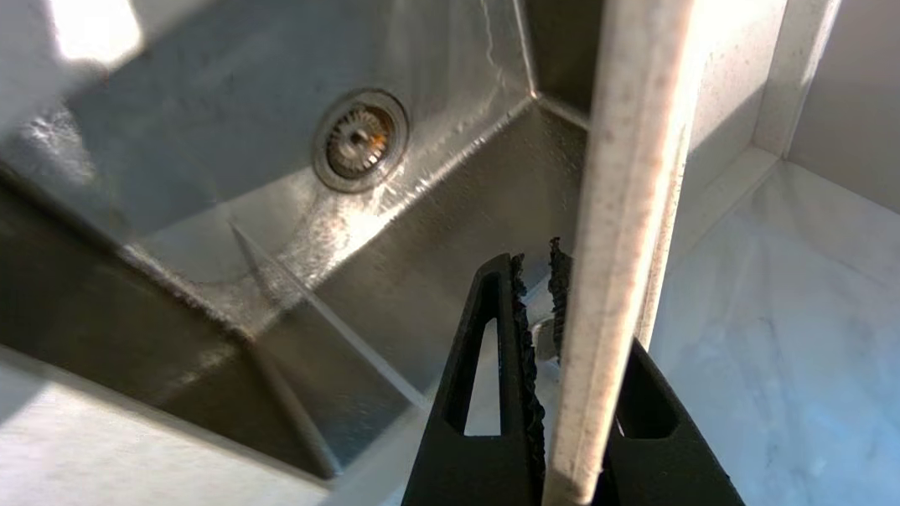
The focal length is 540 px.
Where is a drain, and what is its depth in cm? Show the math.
Location: (359, 143)
Edge pixels: (347, 191), (373, 90)
Apparent size = sqrt((373 - 347)^2 + (191 - 90)^2) = 104 px
True size ≈ 11.2 cm
Depth = focal length * true size / apparent size = 540 * 11.2 / 104 = 58.2 cm
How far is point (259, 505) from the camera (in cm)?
44.0
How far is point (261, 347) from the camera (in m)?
0.611
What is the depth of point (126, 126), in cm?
41.3
